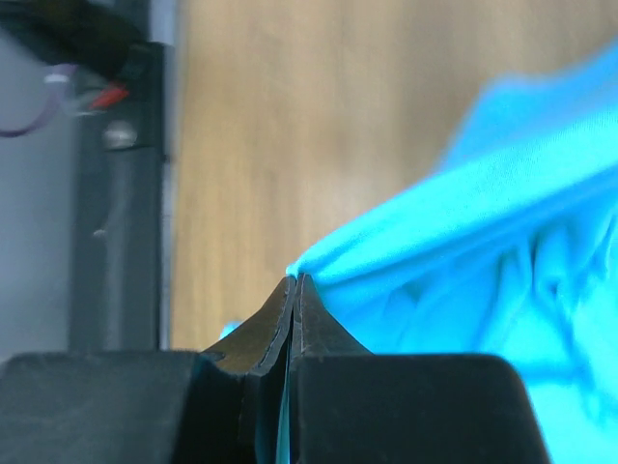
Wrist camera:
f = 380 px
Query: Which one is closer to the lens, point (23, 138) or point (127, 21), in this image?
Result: Point (127, 21).
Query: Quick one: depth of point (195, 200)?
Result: ~36 centimetres.
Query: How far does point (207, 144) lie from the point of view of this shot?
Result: ~36 centimetres.
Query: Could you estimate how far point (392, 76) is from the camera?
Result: ~29 centimetres.
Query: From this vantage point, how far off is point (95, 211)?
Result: ~41 centimetres.
